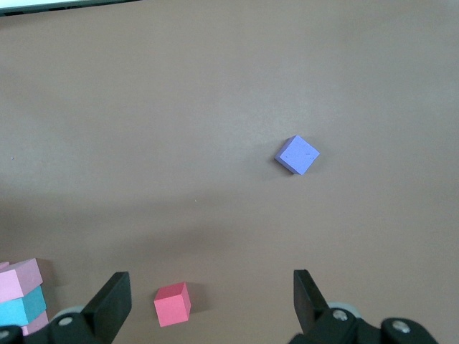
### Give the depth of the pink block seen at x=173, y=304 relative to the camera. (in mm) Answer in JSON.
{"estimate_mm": 574}

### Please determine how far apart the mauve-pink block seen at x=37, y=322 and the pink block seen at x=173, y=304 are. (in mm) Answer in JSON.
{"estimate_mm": 301}

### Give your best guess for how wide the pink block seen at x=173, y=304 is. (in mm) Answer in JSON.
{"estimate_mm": 73}

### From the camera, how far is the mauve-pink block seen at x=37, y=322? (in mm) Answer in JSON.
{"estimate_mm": 593}

